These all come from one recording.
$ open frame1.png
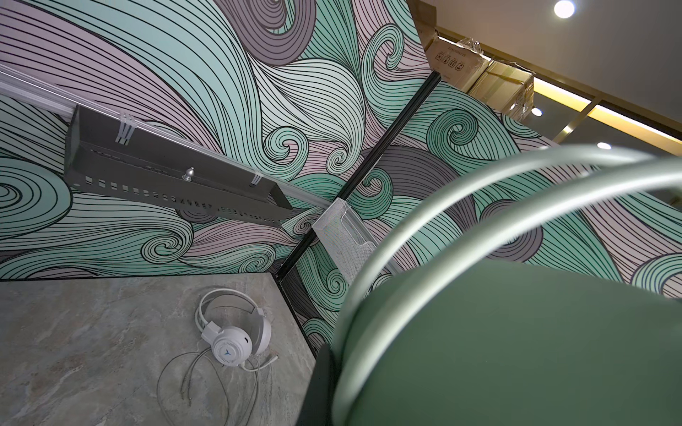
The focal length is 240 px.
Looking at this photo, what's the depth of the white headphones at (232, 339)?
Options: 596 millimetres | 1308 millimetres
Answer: 596 millimetres
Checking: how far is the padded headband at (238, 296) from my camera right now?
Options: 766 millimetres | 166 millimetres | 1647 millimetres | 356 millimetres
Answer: 766 millimetres
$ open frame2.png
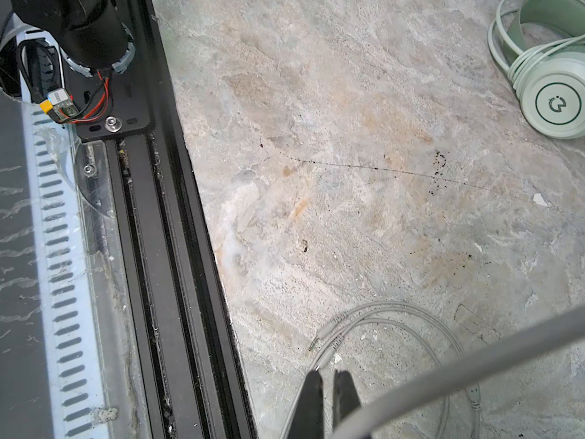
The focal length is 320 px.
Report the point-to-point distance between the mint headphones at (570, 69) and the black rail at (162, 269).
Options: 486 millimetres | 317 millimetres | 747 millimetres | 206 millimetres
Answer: 486 millimetres
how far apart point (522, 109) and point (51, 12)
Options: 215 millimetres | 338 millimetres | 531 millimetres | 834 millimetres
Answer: 531 millimetres
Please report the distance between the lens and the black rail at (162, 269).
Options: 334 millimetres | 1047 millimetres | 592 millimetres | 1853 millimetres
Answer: 334 millimetres
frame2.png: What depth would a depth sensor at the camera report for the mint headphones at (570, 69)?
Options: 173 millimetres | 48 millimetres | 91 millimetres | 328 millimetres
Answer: 328 millimetres
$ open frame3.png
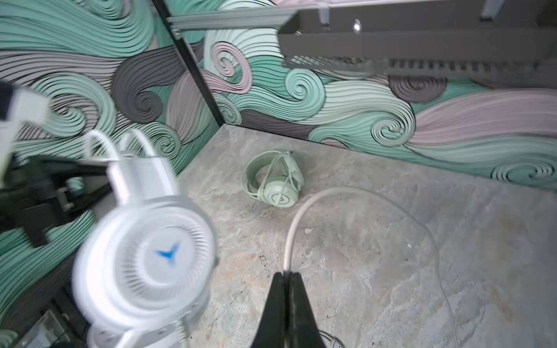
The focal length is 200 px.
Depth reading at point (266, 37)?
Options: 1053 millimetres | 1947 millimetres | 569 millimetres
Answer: 569 millimetres
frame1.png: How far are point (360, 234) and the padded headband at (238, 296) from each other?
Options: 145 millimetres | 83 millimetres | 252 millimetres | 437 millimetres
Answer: 437 millimetres
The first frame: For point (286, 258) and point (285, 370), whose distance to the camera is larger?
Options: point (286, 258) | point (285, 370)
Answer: point (286, 258)
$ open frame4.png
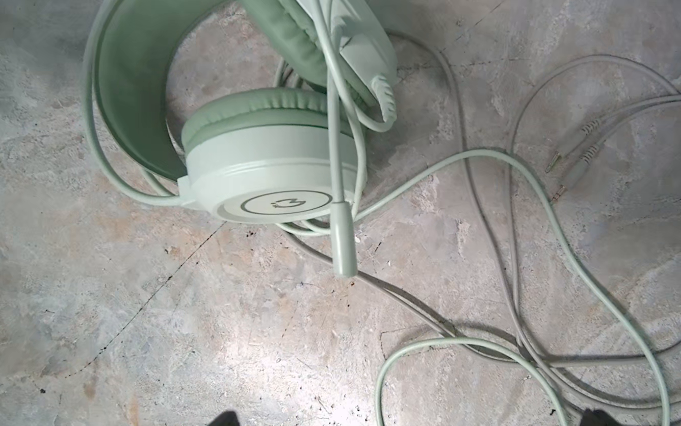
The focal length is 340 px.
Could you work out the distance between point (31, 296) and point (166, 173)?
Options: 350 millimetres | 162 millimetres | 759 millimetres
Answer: 162 millimetres
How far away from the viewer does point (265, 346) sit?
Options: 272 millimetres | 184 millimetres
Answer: 272 millimetres
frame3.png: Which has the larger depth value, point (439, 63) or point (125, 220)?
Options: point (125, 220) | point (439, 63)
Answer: point (439, 63)
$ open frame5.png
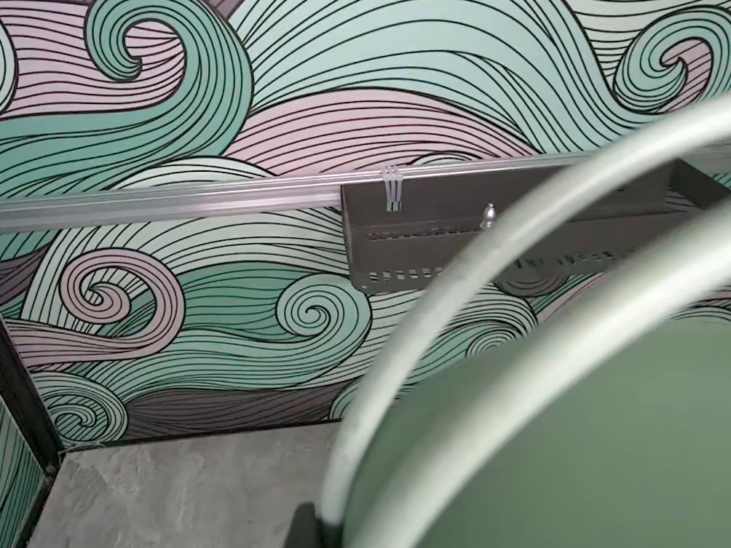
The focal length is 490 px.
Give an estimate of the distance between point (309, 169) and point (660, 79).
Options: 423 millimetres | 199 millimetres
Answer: 423 millimetres
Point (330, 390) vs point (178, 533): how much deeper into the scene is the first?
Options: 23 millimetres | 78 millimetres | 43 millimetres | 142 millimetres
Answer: 142 millimetres
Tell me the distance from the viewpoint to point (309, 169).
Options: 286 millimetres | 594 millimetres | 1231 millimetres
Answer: 594 millimetres
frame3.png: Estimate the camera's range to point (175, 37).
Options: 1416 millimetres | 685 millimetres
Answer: 685 millimetres
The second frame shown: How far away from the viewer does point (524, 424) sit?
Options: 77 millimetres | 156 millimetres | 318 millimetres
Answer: 318 millimetres
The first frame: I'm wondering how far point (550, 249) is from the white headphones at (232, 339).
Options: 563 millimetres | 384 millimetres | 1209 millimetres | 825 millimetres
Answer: 825 millimetres
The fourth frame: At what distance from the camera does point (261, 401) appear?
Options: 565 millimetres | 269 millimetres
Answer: 269 millimetres
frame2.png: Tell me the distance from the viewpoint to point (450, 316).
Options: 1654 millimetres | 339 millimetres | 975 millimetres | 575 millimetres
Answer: 339 millimetres
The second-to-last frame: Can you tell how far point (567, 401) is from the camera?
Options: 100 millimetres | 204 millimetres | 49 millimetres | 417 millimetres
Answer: 204 millimetres
